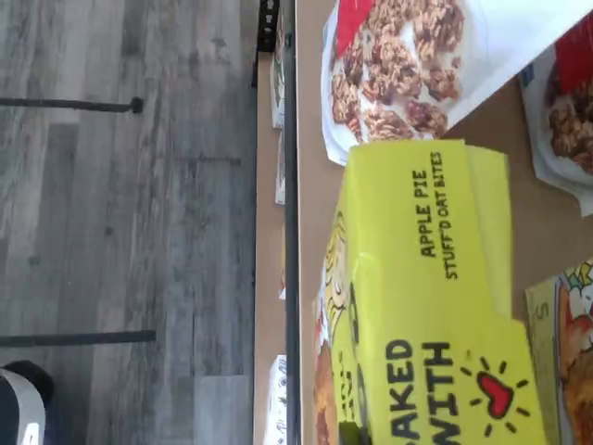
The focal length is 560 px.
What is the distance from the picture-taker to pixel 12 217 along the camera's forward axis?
102.6cm

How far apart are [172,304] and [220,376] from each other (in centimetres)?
15.4

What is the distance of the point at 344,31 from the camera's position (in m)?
0.30

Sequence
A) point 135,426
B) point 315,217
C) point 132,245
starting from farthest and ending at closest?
point 132,245, point 135,426, point 315,217

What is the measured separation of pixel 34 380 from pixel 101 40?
71.9cm

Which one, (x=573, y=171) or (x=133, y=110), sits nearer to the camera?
(x=573, y=171)

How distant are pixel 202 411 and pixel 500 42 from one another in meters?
0.87

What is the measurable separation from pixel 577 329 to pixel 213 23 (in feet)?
3.69

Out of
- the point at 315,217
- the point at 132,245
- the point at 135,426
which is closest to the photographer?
the point at 315,217

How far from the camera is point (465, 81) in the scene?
0.744ft

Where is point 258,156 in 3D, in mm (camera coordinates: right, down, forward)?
(-86, -144, 1052)

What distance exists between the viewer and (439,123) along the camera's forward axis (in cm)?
25.5

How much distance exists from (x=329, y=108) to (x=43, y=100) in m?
0.97

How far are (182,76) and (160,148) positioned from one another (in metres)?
0.17

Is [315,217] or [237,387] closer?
[315,217]

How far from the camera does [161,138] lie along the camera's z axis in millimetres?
1113

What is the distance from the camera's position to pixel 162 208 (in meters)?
1.06

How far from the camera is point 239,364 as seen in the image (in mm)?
982

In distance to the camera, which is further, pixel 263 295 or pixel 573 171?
pixel 263 295

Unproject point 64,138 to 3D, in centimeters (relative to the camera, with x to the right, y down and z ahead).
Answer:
(-46.5, -18.2, 109.0)

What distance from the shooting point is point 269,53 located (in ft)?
3.63

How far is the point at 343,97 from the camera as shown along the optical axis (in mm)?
300

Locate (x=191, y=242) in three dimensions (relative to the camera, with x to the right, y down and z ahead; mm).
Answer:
(-212, 18, 1048)
